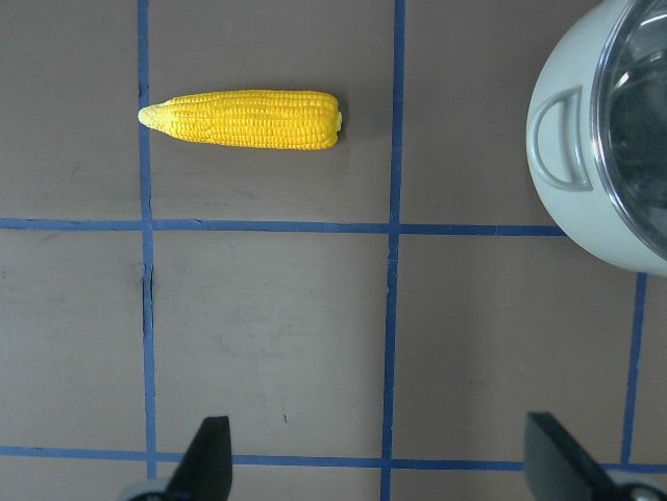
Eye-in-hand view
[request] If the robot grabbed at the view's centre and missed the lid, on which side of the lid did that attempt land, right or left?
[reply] left
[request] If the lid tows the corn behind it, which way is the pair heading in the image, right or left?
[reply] right
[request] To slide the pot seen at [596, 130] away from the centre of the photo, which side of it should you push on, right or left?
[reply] left
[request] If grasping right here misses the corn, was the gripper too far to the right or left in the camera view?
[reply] right
